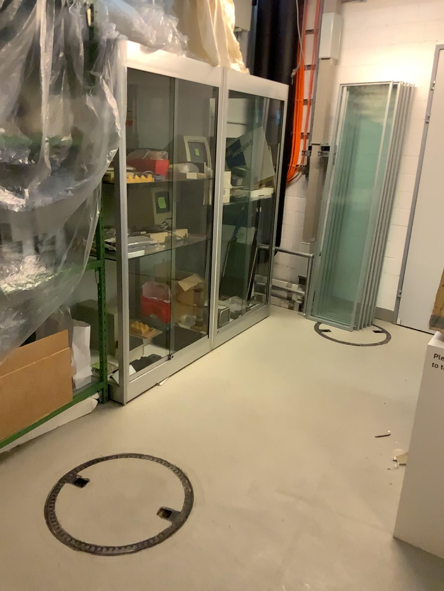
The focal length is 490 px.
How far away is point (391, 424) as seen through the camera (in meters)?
2.85

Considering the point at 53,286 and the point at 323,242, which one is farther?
the point at 323,242

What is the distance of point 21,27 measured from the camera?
2.15 metres

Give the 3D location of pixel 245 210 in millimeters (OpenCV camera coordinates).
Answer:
(216, -712, 4430)

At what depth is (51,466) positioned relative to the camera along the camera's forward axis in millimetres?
2383

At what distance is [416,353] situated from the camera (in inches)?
153

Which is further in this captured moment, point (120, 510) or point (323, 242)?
point (323, 242)

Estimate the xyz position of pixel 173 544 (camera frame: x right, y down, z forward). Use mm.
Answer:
(-191, 1025, 1968)

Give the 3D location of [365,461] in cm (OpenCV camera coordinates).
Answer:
(74, 88, 251)

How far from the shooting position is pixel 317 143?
4.83 meters

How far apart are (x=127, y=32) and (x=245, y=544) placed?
99.1 inches

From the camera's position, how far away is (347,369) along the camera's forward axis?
3.57 meters

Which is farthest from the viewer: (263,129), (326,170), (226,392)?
(326,170)

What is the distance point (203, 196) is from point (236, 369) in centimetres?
130

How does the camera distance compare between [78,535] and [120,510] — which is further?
[120,510]

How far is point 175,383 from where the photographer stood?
3264mm

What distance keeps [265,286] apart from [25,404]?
117 inches

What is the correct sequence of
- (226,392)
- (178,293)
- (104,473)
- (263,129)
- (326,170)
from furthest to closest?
(326,170), (263,129), (178,293), (226,392), (104,473)

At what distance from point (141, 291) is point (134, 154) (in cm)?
104

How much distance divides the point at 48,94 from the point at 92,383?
5.19 ft

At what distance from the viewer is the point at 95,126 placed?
8.13 ft

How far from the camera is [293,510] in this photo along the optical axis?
217 cm

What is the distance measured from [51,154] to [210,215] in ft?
5.27
